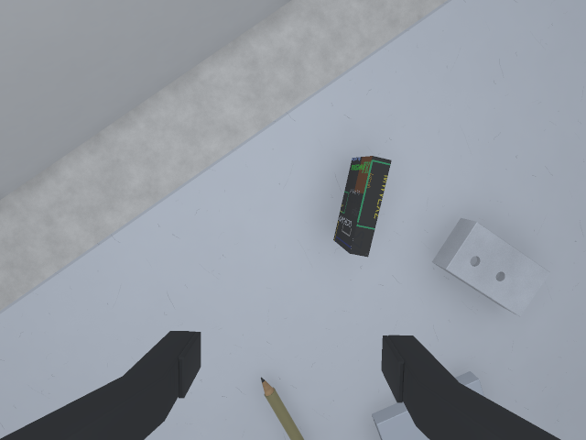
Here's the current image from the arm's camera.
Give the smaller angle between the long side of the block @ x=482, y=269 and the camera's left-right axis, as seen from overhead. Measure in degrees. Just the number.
32
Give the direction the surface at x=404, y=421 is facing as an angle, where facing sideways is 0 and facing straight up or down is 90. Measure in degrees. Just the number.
90
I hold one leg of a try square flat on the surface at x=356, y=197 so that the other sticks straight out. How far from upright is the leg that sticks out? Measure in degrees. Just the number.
90
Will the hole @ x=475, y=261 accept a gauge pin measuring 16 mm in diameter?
Nope
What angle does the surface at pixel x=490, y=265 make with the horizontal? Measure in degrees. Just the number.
0
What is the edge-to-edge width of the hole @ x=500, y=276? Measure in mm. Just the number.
8
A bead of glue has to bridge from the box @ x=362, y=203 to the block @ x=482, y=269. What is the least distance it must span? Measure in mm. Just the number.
75
